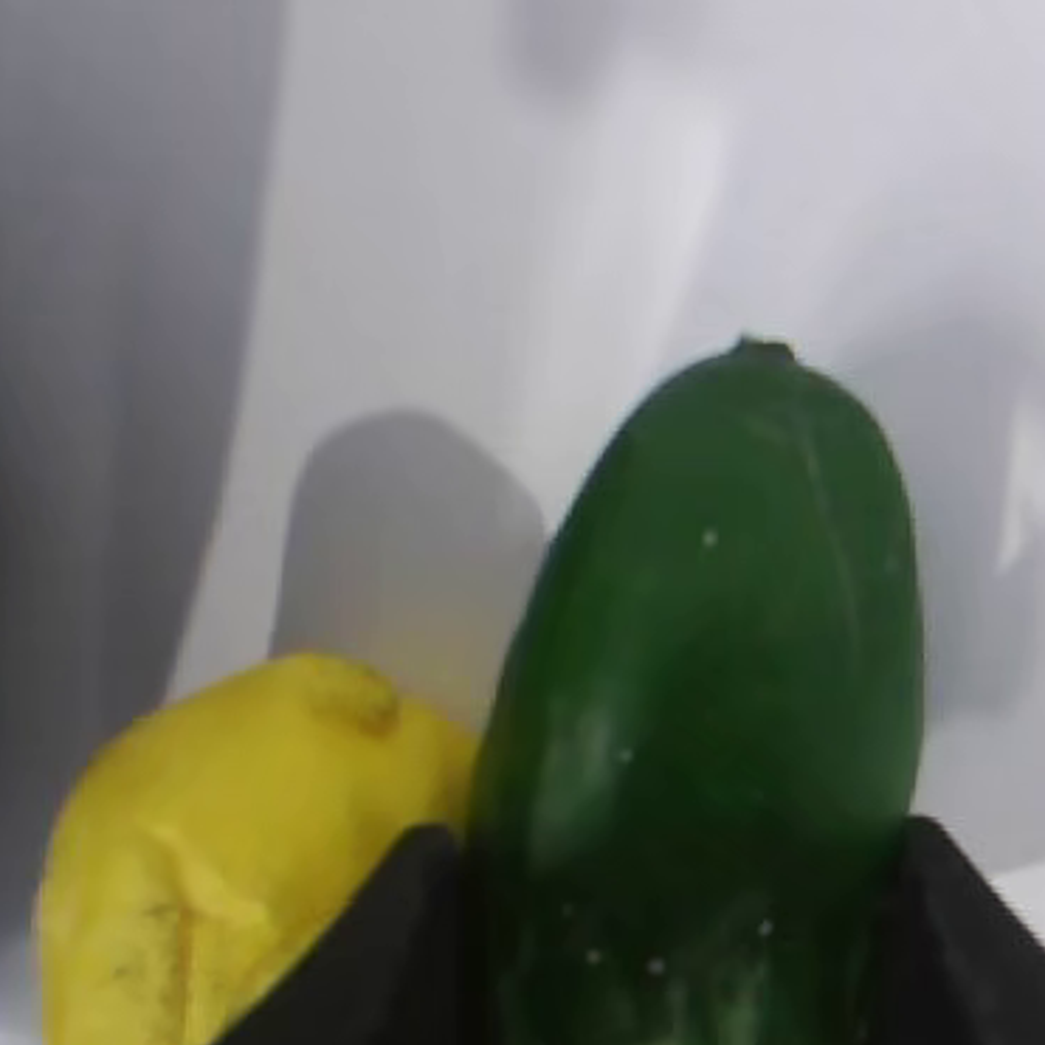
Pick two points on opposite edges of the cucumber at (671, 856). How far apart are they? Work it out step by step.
Physical size ~ 3.3 cm
Opposite edges: (469, 828), (882, 886)
Size in pixels = sqrt((882 - 469)**2 + (886 - 828)**2) = 417 px
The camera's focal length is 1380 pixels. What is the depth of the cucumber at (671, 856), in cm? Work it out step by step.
Distance from the camera = focal length * physical size / size in pixels = 1380 * 3.3 / 417 = 10.9 cm
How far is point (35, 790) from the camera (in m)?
0.208
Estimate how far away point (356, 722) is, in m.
0.139
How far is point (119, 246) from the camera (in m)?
0.174
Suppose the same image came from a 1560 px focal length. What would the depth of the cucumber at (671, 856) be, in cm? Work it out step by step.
Distance from the camera = focal length * physical size / size in pixels = 1560 * 3.3 / 417 = 12.3 cm
